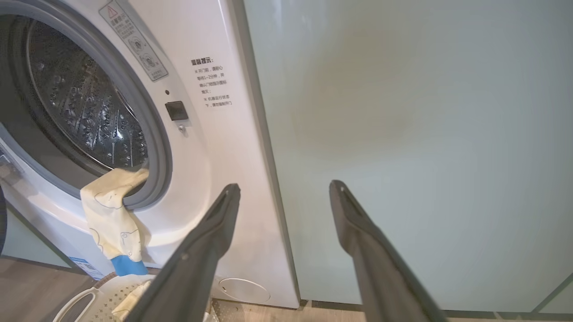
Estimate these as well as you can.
A straight line from the pale green cabinet located at (402, 133) to the spot at (502, 295) would be 37.8 centimeters long.
Along the camera's viewing axis, the pale green cabinet located at (402, 133) is 21.4 centimeters out.
The estimated depth of the spot at (369, 171) from the camera is 24.5 centimeters.
The depth of the spot at (502, 295) is 34.6 centimeters.
Of the spot at (154, 150) and the spot at (220, 213), the camera is farther from the spot at (154, 150).
The picture puts the spot at (293, 231) at a depth of 32.4 centimeters.
